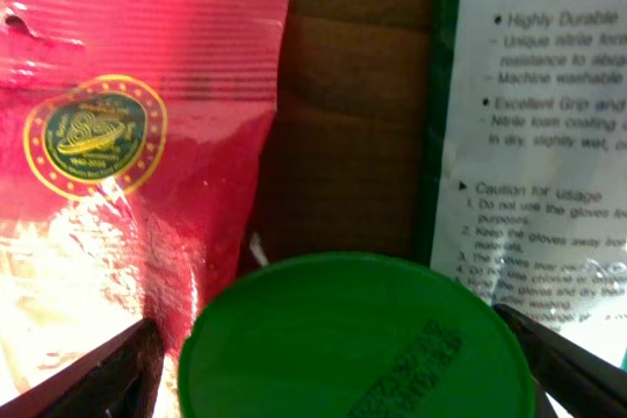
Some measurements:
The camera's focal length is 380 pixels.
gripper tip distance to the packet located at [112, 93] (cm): 7.4
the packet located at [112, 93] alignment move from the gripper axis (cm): left by 4.2, then up by 6.0
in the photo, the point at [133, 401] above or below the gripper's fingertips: below
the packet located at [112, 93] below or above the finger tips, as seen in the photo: above
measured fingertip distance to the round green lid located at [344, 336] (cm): 2.7
